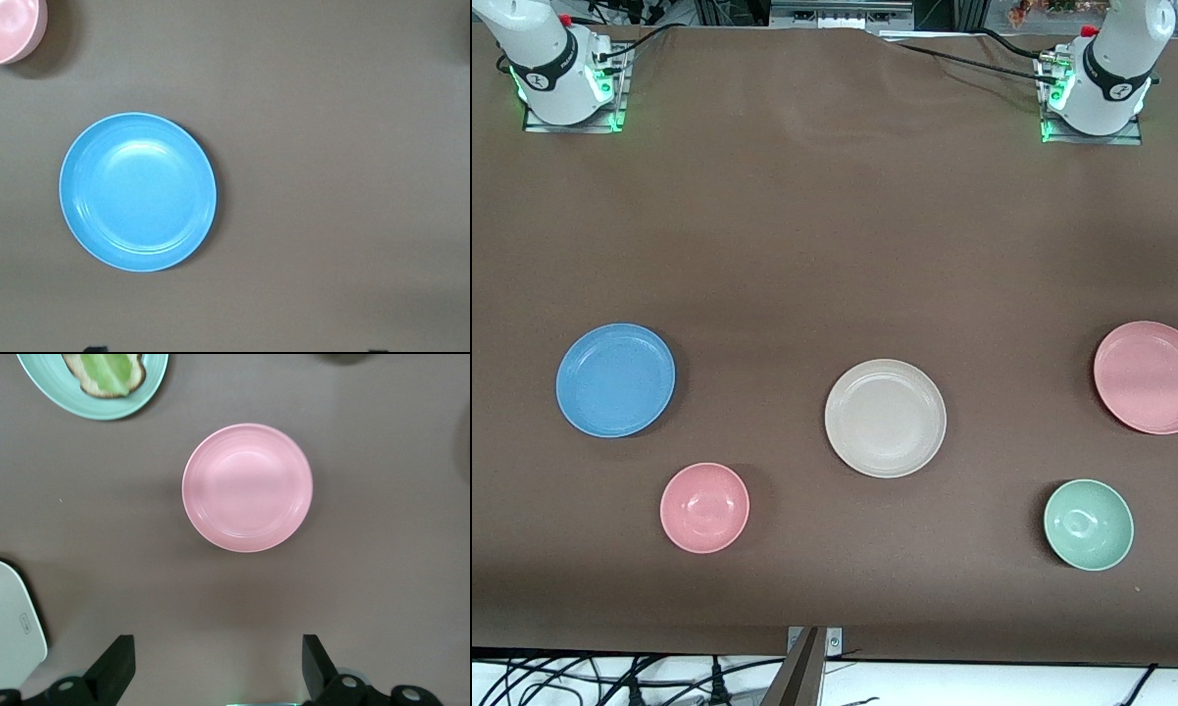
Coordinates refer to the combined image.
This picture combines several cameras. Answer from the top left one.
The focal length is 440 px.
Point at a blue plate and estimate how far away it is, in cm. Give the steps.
Position in the image: (138, 191)
Edge pixels: (138, 112), (138, 271)
Size in the image = 271 - 112 = 159 px
True size ≈ 20.0 cm
Depth = focal length * true size / size in the image = 440 * 20.0 / 159 = 55.3 cm
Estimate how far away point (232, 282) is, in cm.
57.1
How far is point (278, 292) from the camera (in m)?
0.569
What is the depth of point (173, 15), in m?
0.529
